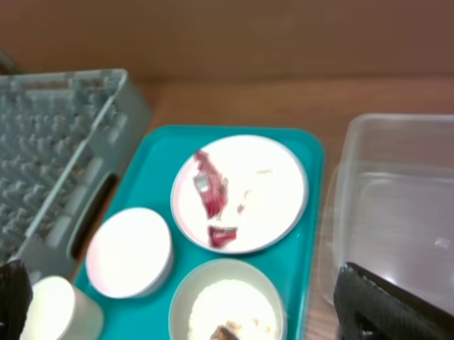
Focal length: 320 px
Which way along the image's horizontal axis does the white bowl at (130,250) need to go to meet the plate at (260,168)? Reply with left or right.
right
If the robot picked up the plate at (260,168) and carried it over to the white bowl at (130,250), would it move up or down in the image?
down
